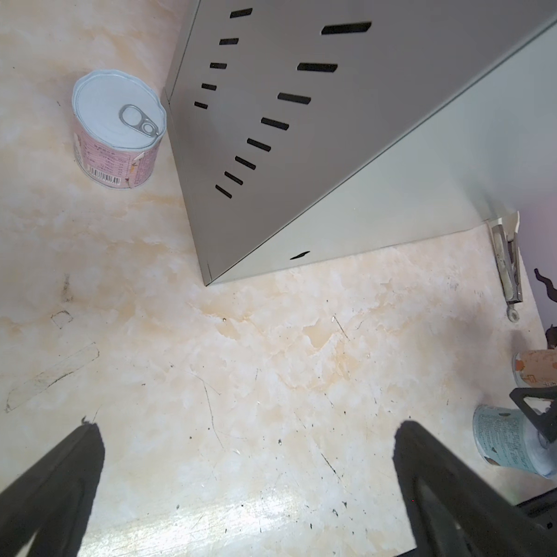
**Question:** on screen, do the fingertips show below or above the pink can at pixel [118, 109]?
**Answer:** below

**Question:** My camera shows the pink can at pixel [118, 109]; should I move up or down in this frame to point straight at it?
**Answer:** up

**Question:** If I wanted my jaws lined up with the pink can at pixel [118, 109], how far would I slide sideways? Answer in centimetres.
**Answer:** left 10.4

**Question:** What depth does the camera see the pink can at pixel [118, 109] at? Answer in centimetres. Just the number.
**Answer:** 26.2

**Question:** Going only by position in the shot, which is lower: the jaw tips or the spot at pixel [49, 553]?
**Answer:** the spot at pixel [49, 553]

